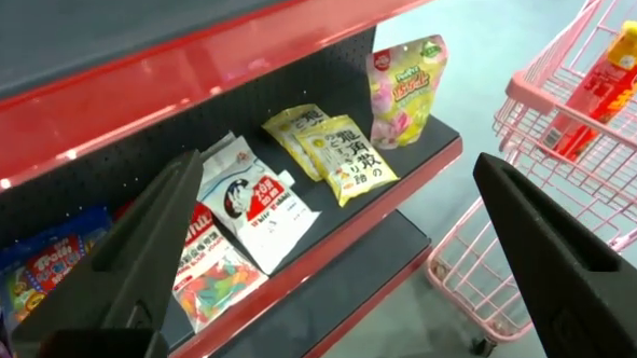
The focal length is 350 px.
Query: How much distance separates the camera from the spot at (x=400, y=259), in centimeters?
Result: 100.7 centimetres.
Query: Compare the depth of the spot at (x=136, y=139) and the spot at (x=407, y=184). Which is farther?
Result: The spot at (x=407, y=184).
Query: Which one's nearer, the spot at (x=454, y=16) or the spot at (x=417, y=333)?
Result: The spot at (x=417, y=333).
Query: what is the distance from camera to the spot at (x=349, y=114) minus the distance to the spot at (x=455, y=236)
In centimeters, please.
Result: -33.8 centimetres.
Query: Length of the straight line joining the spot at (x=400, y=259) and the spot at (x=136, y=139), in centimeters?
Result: 74.4 centimetres.
